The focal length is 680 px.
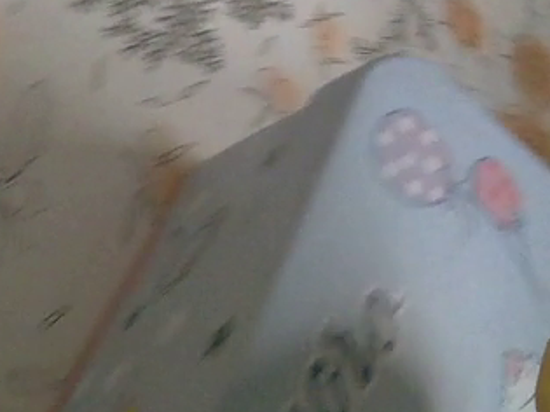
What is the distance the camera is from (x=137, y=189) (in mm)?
170

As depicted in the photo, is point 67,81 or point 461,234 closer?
point 461,234

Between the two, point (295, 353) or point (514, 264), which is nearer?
point (295, 353)

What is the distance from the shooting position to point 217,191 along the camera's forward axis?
0.15 meters

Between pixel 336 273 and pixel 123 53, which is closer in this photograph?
pixel 336 273

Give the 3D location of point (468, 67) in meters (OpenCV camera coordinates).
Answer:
(0.069, -0.050, 0.249)

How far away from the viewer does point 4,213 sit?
0.15m

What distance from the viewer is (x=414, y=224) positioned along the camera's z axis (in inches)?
4.44

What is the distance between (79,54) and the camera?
0.17 metres

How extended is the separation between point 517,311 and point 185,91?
10.1 cm

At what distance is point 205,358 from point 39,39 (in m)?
0.10

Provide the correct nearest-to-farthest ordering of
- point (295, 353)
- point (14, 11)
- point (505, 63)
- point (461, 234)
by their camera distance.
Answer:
1. point (295, 353)
2. point (461, 234)
3. point (14, 11)
4. point (505, 63)

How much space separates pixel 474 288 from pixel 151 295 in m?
0.06

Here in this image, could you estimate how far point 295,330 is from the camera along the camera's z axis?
97mm

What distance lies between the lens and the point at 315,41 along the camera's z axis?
0.21m

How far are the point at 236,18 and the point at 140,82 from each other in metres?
0.04

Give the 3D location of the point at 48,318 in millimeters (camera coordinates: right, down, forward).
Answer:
(-51, 25, 152)

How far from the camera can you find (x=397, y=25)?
23.3 centimetres

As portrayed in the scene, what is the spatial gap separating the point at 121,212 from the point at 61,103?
31 millimetres

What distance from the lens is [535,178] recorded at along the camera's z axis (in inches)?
5.19

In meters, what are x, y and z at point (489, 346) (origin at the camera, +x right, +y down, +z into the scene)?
(0.034, 0.022, 0.117)

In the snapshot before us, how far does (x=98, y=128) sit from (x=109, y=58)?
0.064 ft

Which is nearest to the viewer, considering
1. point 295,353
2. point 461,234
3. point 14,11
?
point 295,353
